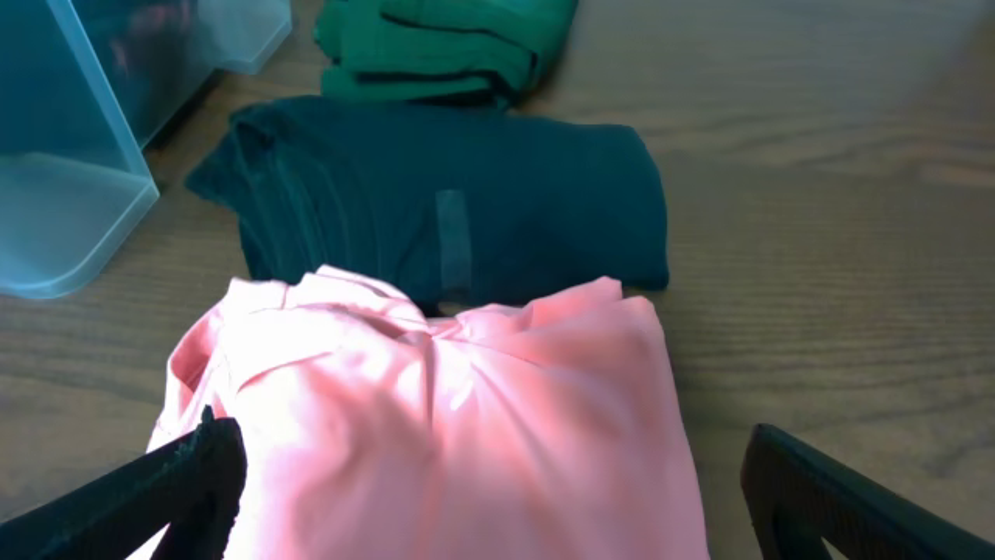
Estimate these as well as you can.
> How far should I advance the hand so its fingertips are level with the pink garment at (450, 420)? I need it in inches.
2.2
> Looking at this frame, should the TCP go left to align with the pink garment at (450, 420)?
Yes
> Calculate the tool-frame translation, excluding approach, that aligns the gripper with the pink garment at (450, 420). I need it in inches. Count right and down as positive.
(-0.5, 1.4)
